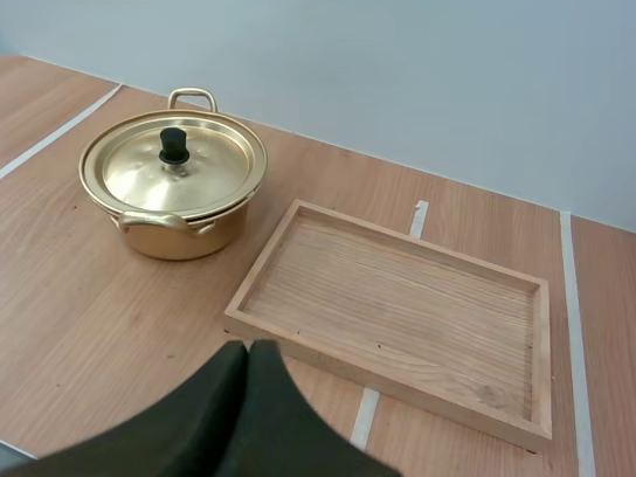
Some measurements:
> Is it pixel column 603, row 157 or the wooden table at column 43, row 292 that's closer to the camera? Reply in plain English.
Between the wooden table at column 43, row 292 and pixel column 603, row 157, the nearer to the camera turns out to be the wooden table at column 43, row 292.
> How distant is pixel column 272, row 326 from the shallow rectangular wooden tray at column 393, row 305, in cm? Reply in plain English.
The shallow rectangular wooden tray at column 393, row 305 and pixel column 272, row 326 are 11.5 cm apart.
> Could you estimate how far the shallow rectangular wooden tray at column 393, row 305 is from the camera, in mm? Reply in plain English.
Measured from the camera, the shallow rectangular wooden tray at column 393, row 305 is 413 mm away.
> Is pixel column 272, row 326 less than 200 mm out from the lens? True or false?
false
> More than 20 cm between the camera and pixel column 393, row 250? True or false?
true
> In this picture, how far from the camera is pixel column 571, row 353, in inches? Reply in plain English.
The depth of pixel column 571, row 353 is 16.1 in.
